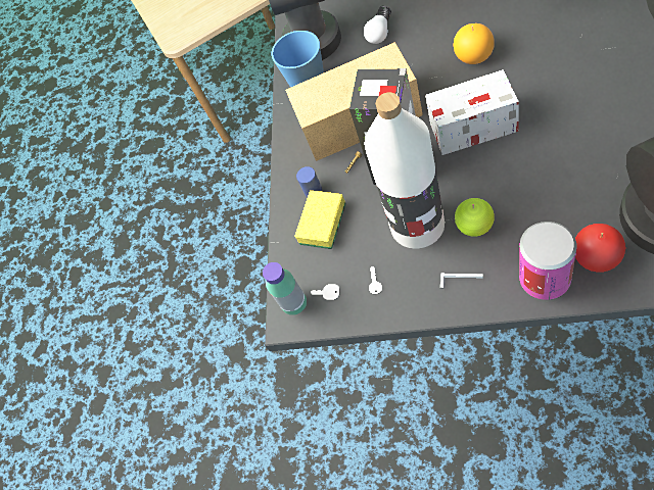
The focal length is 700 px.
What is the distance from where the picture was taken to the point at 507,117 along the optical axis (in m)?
1.131

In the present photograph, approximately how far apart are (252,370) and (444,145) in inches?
43.72

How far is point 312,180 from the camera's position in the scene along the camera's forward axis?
1161mm

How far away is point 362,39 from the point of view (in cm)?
135.0

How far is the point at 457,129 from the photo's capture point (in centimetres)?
112.8

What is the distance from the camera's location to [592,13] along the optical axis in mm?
1249

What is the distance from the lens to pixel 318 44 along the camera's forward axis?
1233 mm

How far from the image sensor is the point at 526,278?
0.987m

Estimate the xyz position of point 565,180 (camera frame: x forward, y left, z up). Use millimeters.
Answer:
(1105, -379, 103)

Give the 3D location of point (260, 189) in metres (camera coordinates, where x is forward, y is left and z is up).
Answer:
(2.345, 0.225, 0.188)

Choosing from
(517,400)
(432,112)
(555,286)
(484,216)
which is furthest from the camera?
(517,400)

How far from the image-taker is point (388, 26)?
135.0 cm

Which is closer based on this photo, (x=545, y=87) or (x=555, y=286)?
(x=555, y=286)

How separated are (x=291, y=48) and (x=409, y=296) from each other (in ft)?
1.729

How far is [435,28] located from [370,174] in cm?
36.2

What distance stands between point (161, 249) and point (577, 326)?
4.334ft

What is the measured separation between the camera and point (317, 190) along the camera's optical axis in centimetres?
118.9

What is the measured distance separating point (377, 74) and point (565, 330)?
1136 millimetres

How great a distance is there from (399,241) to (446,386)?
88.9cm

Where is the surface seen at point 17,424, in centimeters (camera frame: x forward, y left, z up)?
(213.8, 94.9, -55.1)

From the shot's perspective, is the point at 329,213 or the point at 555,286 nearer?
the point at 555,286

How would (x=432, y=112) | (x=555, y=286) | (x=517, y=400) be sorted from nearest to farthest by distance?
(x=555, y=286)
(x=432, y=112)
(x=517, y=400)

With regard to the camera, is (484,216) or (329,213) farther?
(329,213)
